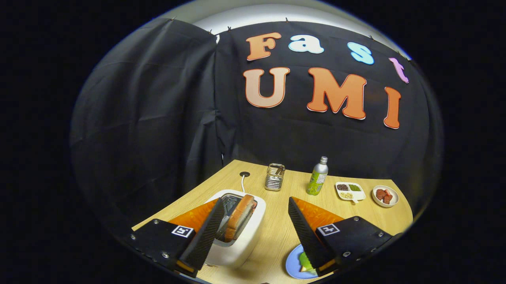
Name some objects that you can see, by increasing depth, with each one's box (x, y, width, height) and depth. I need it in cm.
bread slice: [225, 194, 29, 48]; 18.8 cm
white divided dish: [335, 182, 31, 22]; 43.2 cm
green silver bottle: [306, 156, 23, 39]; 46.6 cm
orange letter: [307, 68, 59, 52]; 52.0 cm
metal grater: [265, 163, 20, 28]; 55.6 cm
orange letter: [243, 67, 47, 41]; 83.4 cm

